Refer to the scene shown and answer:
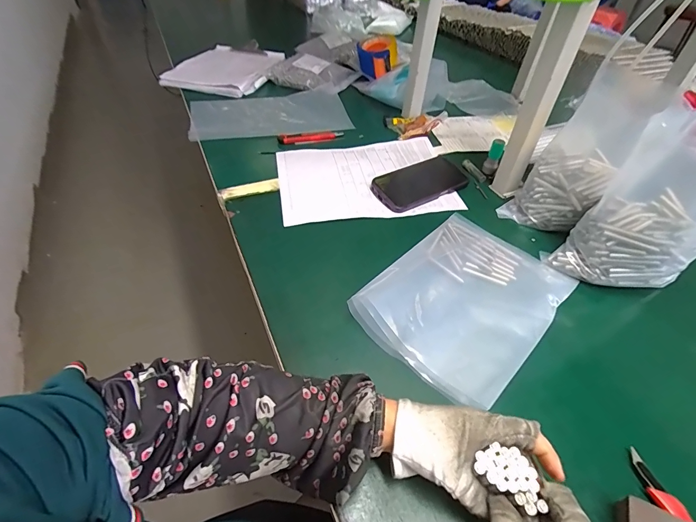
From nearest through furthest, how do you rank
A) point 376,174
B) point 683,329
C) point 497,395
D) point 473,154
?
1. point 497,395
2. point 683,329
3. point 376,174
4. point 473,154

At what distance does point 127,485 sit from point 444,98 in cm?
89.2

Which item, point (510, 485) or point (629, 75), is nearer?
point (510, 485)

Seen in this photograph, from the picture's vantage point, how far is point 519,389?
373mm

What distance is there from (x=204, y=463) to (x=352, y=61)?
113.0 cm

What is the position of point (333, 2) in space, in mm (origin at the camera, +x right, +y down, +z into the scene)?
(-67, -1179, 1681)

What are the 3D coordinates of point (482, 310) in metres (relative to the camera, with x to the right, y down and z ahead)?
(0.162, 0.060, 0.444)

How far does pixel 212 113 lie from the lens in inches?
32.60

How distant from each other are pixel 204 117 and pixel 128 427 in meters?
0.75

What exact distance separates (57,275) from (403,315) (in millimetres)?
1855

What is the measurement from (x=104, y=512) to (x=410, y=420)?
0.701ft

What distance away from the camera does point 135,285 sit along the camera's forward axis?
195.2 cm

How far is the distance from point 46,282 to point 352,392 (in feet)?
6.27

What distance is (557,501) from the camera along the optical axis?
25.8 cm

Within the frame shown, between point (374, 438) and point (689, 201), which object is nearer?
point (374, 438)

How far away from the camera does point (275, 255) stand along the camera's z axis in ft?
1.91

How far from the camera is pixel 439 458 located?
11.15 inches

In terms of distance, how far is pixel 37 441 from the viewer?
0.20 m

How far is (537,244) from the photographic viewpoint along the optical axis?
55.1cm

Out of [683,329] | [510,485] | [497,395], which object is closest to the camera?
[510,485]

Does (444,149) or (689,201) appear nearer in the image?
(689,201)

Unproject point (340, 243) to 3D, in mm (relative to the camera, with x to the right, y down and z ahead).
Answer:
(-12, -27, 589)

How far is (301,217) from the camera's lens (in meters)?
0.56
